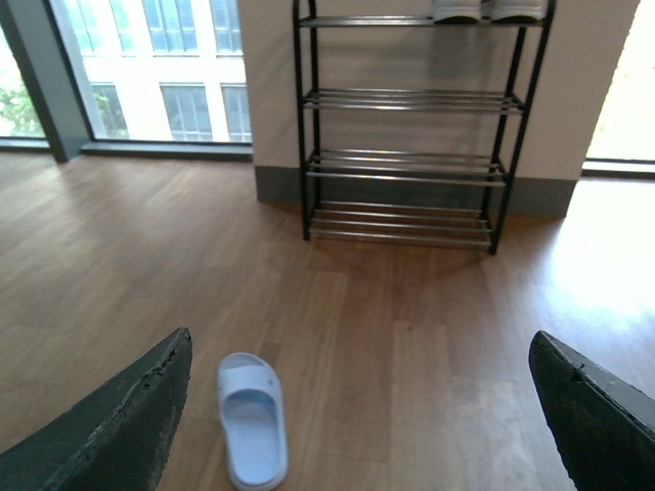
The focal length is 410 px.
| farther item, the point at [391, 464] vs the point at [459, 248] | The point at [459, 248] |
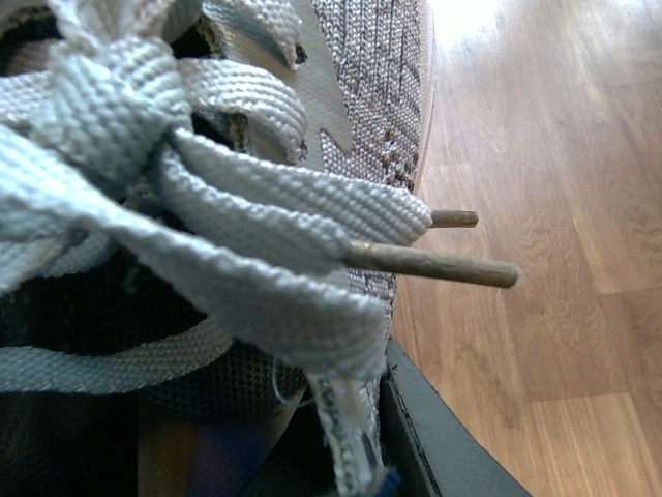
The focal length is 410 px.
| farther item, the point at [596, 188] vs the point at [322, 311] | The point at [596, 188] |
